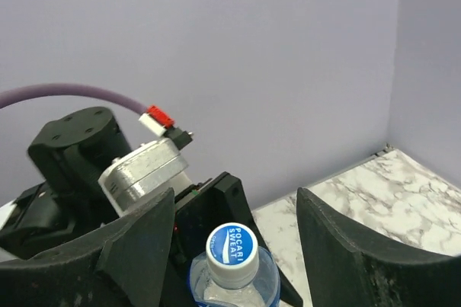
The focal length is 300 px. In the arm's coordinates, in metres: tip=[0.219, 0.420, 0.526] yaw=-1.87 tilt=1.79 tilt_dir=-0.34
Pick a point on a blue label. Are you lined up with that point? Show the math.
Blue label: pixel (231, 244)
Where the gripper would land if lowered straight down: (248, 244)
Gap right in the picture ≈ -0.009 m
Gap up in the picture ≈ 0.000 m
Picture right, in the arm's axes = (cos(yaw), sin(yaw)) = (cos(-1.87), sin(-1.87)) = (-0.295, -0.956)
Picture up, in the arm's axes = (-sin(yaw), cos(yaw)) = (0.956, -0.295)
Move = gap right × picture right + gap up × picture up = -0.009 × (-0.295, -0.956) + 0.000 × (0.956, -0.295) = (0.003, 0.009) m
New position = tip + move = (0.219, 0.420) + (0.003, 0.009) = (0.222, 0.429) m
Length of the move = √(0.003² + 0.009²) = 0.009 m
Lined up (within 0.02 m)? 0.009 < 0.02, so yes
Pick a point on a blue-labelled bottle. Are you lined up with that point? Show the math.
Blue-labelled bottle: pixel (234, 276)
Where the gripper would land if lowered straight down: (248, 244)
Gap right in the picture ≈ -0.010 m
Gap up in the picture ≈ -0.011 m
Picture right, in the arm's axes = (cos(yaw), sin(yaw)) = (cos(-1.87), sin(-1.87)) = (-0.295, -0.956)
Picture up, in the arm's axes = (-sin(yaw), cos(yaw)) = (0.956, -0.295)
Move = gap right × picture right + gap up × picture up = -0.010 × (-0.295, -0.956) + (-0.011) × (0.956, -0.295) = (-0.008, 0.013) m
New position = tip + move = (0.219, 0.420) + (-0.008, 0.013) = (0.211, 0.433) m
Length of the move = √((-0.008)² + 0.013²) = 0.015 m
Lined up (within 0.02 m)? 0.015 < 0.02, so yes
